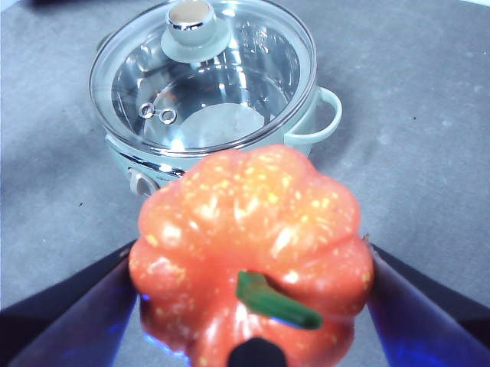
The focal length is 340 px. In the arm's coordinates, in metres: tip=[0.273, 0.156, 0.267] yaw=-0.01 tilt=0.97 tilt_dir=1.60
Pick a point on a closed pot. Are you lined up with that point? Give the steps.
Closed pot: at (202, 85)
Where the gripper would land if lowered vertically: (250, 248)
Gap right in the image ≈ -0.079 m
Gap up in the image ≈ 0.339 m
Image right, in the arm's axes = (cos(yaw), sin(yaw)) = (cos(-0.01), sin(-0.01)) = (1.000, -0.010)
Image up, in the arm's axes = (-sin(yaw), cos(yaw)) = (0.010, 1.000)
Move = gap right * image right + gap up * image up = -0.079 * (1.000, -0.010) + 0.339 * (0.010, 1.000) = (-0.076, 0.340) m
Target = tip + move = (0.273, 0.156) + (-0.076, 0.340) = (0.197, 0.496) m
Length of the move = sqrt((-0.076)^2 + 0.340^2) = 0.348 m
Lined up (within 0.02 m)? 0.348 >= 0.02, so no
